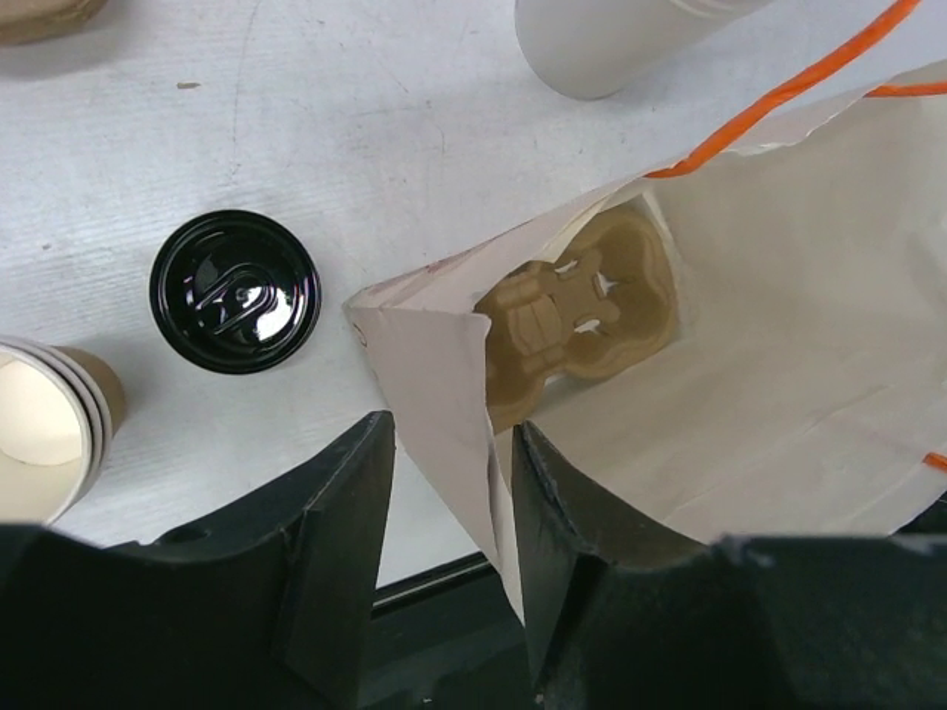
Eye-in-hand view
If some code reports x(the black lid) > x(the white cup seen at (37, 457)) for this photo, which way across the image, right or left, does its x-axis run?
right
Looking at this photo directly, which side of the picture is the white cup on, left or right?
left
